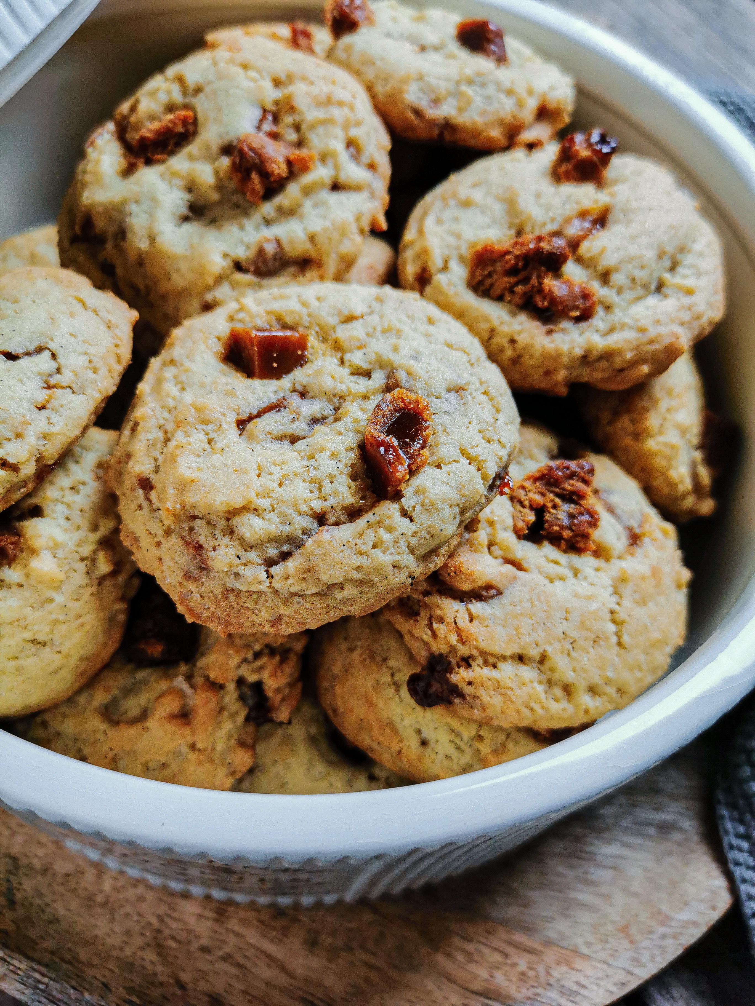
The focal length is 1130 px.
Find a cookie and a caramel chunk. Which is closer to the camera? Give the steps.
Cookie: pixel (308, 455), depth ≈ 18.6 cm
Caramel chunk: pixel (531, 277), depth ≈ 21.1 cm
Compare the depths: 18.6 < 21.1
Closer: cookie
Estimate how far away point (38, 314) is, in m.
0.192
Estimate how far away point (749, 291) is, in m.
0.244
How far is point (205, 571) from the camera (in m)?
0.182
